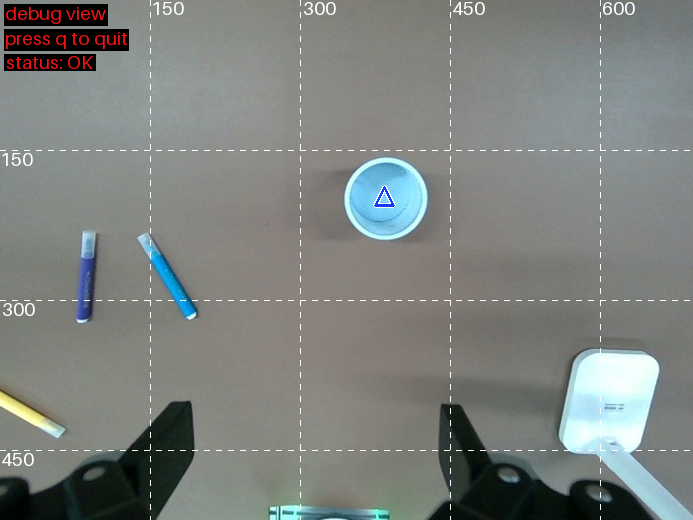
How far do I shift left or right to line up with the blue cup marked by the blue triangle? 0.061 m to the right.
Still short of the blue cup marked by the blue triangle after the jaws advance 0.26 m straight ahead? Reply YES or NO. YES.
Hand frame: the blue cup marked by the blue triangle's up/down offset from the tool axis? 0.099 m up.
